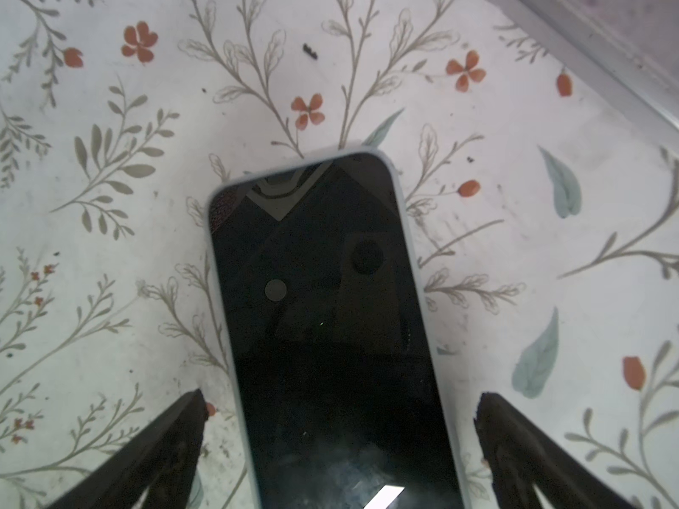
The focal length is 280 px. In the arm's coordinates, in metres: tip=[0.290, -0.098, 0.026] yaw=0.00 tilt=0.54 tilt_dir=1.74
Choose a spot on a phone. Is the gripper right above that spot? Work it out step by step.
Phone: at (347, 442)
Where the gripper would land: (348, 394)
Offset right in the image ≈ -0.001 m
Offset up in the image ≈ -0.016 m
Image right, in the arm's axes = (cos(yaw), sin(yaw)) = (cos(0.00), sin(0.00)) = (1.000, 0.000)
Image up, in the arm's axes = (-sin(yaw), cos(yaw)) = (0.000, 1.000)
Move = offset right · image right + offset up · image up = -0.001 · (1.000, 0.000) + (-0.016) · (0.000, 1.000) = (-0.001, -0.016) m
Target = tip + move = (0.290, -0.098) + (-0.001, -0.016) = (0.289, -0.114) m
Distance to move = √((-0.001)² + (-0.016)²) = 0.016 m
Lined up (within 0.02 m)? 0.016 < 0.02, so yes
